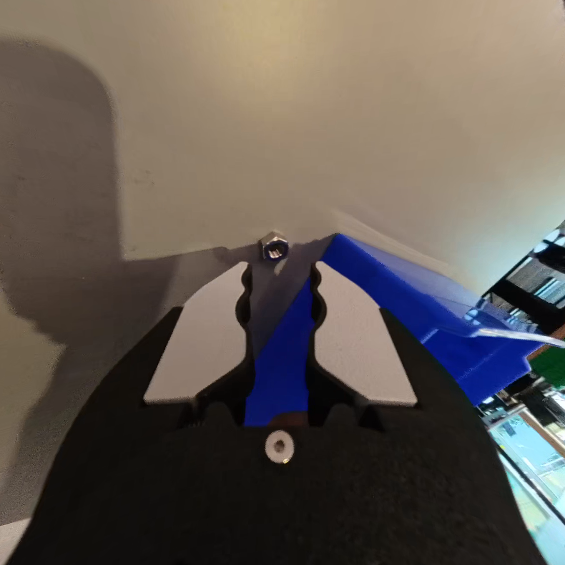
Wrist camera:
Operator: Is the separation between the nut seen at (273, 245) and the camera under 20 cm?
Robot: Yes
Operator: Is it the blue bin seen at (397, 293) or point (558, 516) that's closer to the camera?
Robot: The blue bin seen at (397, 293).
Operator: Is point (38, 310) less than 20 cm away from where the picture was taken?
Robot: Yes
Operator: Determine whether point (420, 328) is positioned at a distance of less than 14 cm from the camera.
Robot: Yes
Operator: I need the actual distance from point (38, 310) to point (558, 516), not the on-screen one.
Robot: Just about 398.1 cm.
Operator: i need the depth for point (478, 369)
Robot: I'd estimate 24.4 cm.
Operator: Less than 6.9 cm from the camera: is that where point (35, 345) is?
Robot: No
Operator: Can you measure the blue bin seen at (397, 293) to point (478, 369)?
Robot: Best guess: 21.0 cm.
